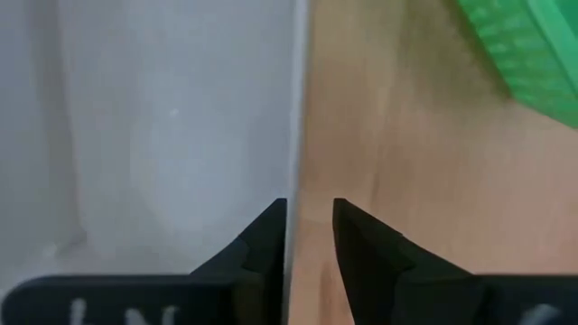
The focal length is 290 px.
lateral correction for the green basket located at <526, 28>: Right
